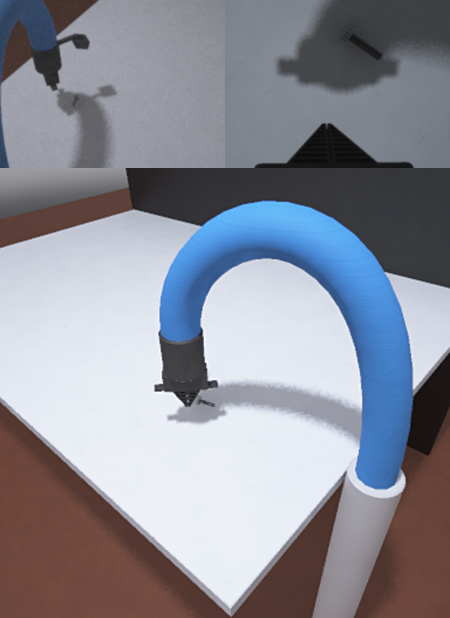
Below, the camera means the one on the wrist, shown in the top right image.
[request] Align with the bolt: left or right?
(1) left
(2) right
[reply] 2
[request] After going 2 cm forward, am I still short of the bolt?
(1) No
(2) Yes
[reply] 2
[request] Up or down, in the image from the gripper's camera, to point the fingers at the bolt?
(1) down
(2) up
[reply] 2
